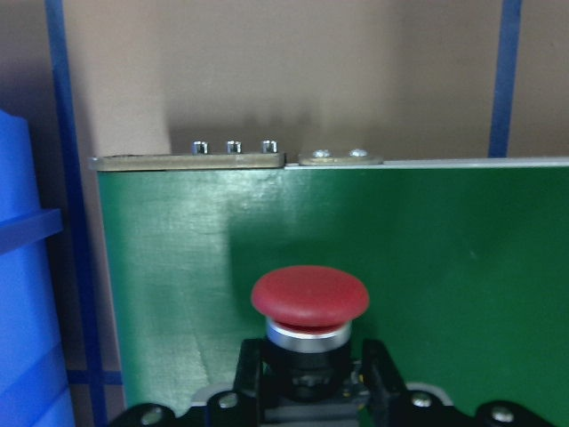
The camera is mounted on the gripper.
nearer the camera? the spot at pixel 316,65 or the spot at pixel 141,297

Checking the spot at pixel 316,65 against the spot at pixel 141,297, the one with less depth is the spot at pixel 141,297.

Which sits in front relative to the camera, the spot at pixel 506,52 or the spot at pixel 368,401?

Out of the spot at pixel 506,52 and the spot at pixel 368,401, closest to the camera is the spot at pixel 368,401.

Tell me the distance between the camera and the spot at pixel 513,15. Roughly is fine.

The spot at pixel 513,15 lies at roughly 22 centimetres from the camera.

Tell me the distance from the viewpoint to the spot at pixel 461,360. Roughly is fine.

The camera depth at the spot at pixel 461,360 is 19 centimetres.

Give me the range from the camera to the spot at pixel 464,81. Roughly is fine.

The spot at pixel 464,81 appears at a camera distance of 23 centimetres.

